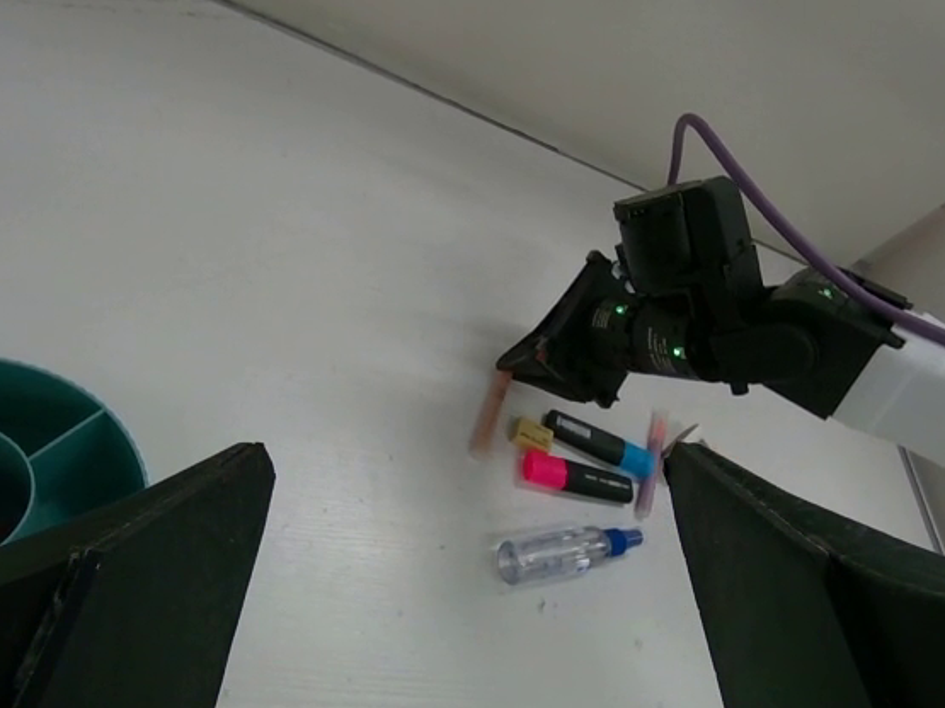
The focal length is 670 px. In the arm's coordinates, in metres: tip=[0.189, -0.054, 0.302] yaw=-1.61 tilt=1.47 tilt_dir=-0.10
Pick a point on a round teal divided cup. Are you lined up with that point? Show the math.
Round teal divided cup: pixel (31, 489)
Going straight down, the gripper lands at: (237, 665)
Gap right in the image ≈ -0.108 m
Gap up in the image ≈ 0.040 m
Image right, in the arm's axes = (cos(yaw), sin(yaw)) = (cos(-1.61), sin(-1.61)) = (-0.039, -0.999)
Image up, in the arm's axes = (-sin(yaw), cos(yaw)) = (0.999, -0.039)
Move = gap right × image right + gap up × image up = -0.108 × (-0.039, -0.999) + 0.040 × (0.999, -0.039) = (0.044, 0.106) m
Goal = tip + move = (0.189, -0.054) + (0.044, 0.106) = (0.233, 0.052) m
Distance to move = √(0.044² + 0.106²) = 0.115 m
Lined up (within 0.02 m)? 0.115 ≥ 0.02, so no
